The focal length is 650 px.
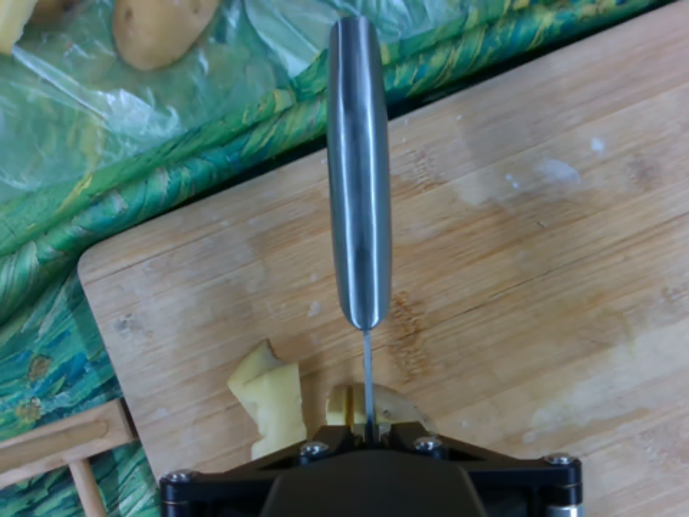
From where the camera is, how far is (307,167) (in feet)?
0.875

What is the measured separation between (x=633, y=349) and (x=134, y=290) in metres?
0.248

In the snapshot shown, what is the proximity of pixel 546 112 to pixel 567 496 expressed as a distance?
19.8cm

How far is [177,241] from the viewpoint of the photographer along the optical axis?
273 mm

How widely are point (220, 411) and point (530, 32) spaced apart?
0.790ft

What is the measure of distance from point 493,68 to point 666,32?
89mm

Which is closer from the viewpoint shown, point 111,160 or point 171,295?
point 171,295

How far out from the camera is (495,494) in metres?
0.115

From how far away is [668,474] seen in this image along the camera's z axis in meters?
0.236

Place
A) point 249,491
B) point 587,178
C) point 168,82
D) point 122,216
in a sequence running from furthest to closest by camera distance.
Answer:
point 168,82 → point 122,216 → point 587,178 → point 249,491

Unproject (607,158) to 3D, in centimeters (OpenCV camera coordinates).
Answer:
(13.4, -5.1, 24.6)

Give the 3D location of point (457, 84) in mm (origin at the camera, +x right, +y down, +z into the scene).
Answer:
(59, -91, 260)

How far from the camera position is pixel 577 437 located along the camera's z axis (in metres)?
0.242

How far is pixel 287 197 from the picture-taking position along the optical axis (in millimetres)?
267

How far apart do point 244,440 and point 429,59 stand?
20.7 centimetres

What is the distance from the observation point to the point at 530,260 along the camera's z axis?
24.9cm

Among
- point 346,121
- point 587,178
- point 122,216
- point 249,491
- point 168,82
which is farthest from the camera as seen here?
point 168,82

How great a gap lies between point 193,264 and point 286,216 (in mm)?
52

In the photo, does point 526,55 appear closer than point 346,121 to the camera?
No

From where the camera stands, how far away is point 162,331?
0.272 metres

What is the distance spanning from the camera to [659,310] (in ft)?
0.785

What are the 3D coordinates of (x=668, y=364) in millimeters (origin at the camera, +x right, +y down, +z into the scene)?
(160, 53, 238)

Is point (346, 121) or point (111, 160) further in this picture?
point (111, 160)
